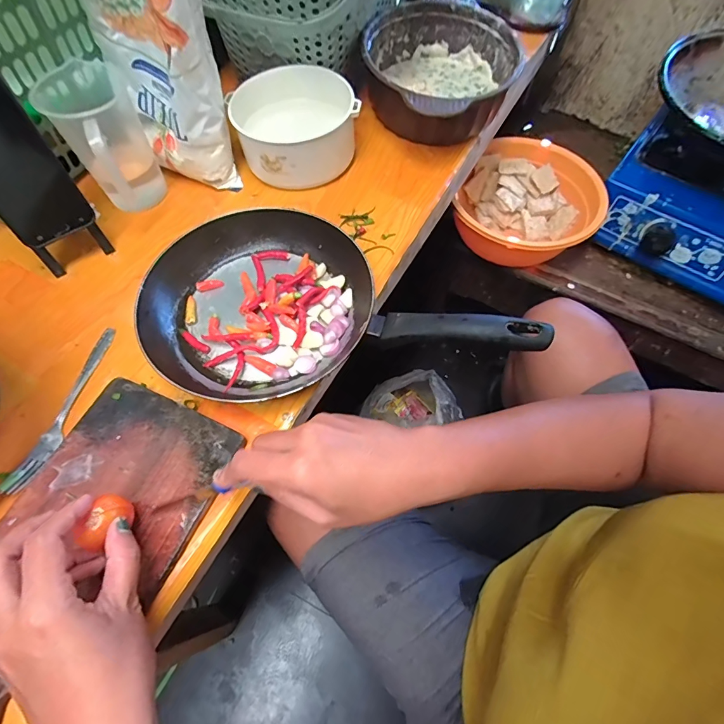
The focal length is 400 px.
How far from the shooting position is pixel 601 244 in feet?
2.475

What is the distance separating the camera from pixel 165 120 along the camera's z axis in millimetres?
491

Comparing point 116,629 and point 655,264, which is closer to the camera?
point 116,629

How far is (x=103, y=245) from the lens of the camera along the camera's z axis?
47.7cm

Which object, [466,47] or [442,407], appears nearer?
[466,47]

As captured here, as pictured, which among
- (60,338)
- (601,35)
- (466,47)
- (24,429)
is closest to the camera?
(24,429)

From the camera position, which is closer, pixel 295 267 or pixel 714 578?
pixel 714 578

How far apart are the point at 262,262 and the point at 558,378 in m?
0.406

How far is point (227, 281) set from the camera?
46.0 centimetres

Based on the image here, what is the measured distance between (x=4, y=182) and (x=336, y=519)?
0.452 metres

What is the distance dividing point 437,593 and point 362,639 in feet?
0.325

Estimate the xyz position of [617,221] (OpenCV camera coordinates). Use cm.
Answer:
(45.8, -25.2, 72.4)

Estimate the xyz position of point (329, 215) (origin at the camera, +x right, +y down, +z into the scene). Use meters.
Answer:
(-0.041, -0.183, 0.504)

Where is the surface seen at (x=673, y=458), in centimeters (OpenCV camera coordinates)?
(23.3, 7.2, 30.2)

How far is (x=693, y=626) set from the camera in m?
0.216

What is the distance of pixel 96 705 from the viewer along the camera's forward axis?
0.736 feet

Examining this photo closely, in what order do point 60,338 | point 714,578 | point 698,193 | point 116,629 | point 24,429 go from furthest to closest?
point 698,193 → point 60,338 → point 24,429 → point 116,629 → point 714,578

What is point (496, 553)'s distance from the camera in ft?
1.836

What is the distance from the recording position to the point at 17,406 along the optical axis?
0.394 meters

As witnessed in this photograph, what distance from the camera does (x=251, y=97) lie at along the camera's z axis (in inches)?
21.06

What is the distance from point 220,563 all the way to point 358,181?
832 mm

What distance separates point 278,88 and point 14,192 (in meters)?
0.331

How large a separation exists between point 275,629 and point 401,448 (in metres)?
0.769
